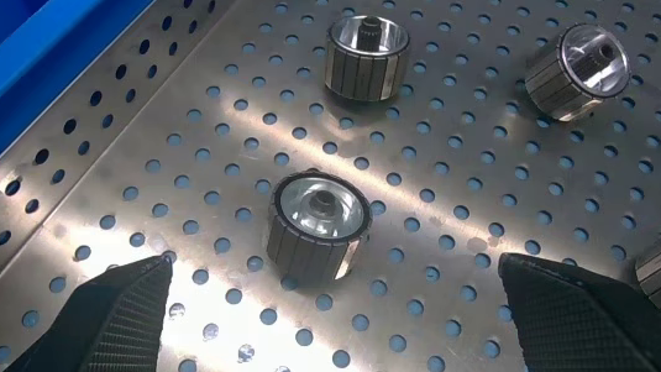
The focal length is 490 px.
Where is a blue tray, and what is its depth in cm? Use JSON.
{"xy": [20, 41], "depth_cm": 17.1}
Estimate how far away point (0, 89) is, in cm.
16.3
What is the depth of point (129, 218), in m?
0.21
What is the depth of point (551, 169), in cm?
23.3
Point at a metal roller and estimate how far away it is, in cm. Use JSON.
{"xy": [577, 72], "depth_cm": 22.8}
